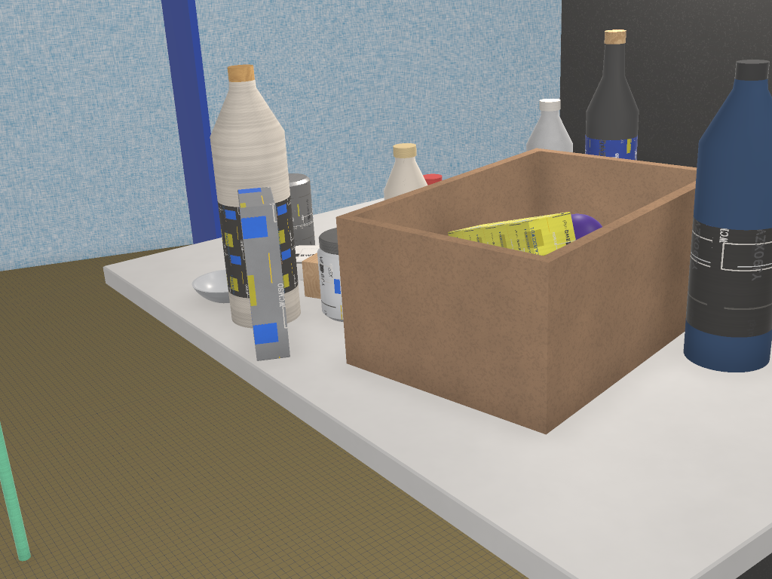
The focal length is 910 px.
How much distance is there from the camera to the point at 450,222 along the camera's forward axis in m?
1.081

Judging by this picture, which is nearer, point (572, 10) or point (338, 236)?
point (338, 236)

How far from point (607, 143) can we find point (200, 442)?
175.0cm

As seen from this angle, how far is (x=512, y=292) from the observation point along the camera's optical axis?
0.823 metres

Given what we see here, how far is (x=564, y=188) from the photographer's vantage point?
3.888 ft

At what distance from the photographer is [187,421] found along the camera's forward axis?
2817mm

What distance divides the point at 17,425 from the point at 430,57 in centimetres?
274.6

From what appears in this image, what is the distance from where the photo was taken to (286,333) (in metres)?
1.024

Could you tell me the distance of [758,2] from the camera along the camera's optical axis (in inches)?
58.60

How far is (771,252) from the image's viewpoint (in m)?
0.902

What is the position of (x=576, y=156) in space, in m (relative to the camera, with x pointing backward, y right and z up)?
(-1.159, 0.243, 0.170)

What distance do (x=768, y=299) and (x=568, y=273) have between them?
25.0 centimetres

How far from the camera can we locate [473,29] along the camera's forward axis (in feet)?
15.161

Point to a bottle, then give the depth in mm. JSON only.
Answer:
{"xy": [246, 166], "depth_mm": 1046}

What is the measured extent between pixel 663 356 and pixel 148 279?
2.380ft

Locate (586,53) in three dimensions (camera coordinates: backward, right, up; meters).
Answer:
(-1.801, 0.399, 0.468)

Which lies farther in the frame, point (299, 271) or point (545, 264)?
point (299, 271)

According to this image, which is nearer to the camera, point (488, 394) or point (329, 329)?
point (488, 394)
